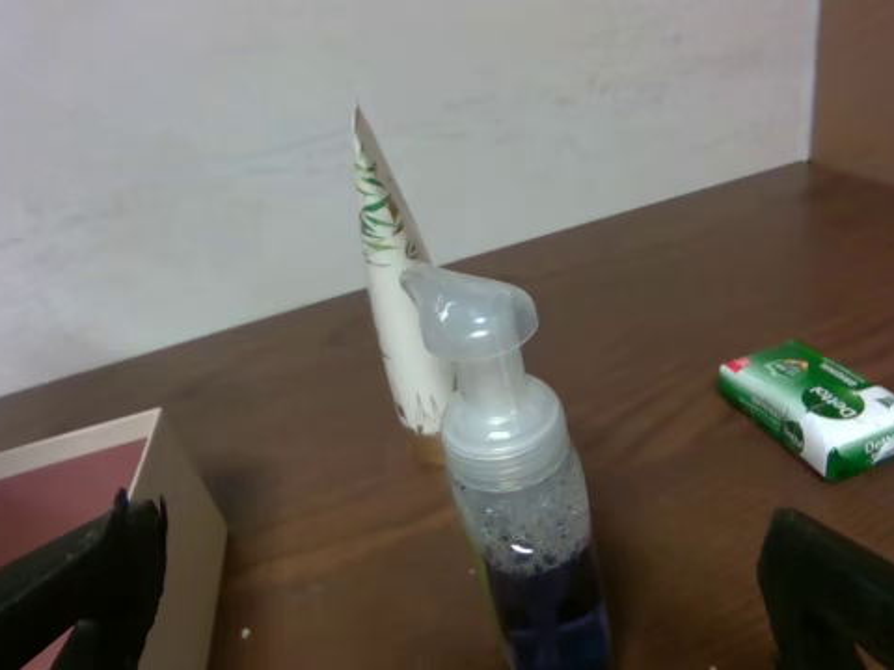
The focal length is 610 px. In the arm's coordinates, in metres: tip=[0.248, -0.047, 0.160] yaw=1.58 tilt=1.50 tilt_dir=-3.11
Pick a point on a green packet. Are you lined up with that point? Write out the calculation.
Green packet: pixel (835, 417)
Where the gripper would land if it went straight down: below the picture
Error right in the picture ≈ 0.153 m
Error up in the picture ≈ 0.178 m
Picture right, in the arm's axes = (cos(yaw), sin(yaw)) = (cos(1.58), sin(1.58)) = (-0.009, 1.000)
Picture up, in the arm's axes = (-sin(yaw), cos(yaw)) = (-1.000, -0.009)
Move = error right × picture right + error up × picture up = 0.153 × (-0.009, 1.000) + 0.178 × (-1.000, -0.009) = (-0.179, 0.151) m
Target = tip + move = (0.248, -0.047) + (-0.179, 0.151) = (0.069, 0.104) m
Length of the move = √((-0.179)² + 0.151²) = 0.234 m
Lined up (within 0.02 m)? 0.234 ≥ 0.02, so no
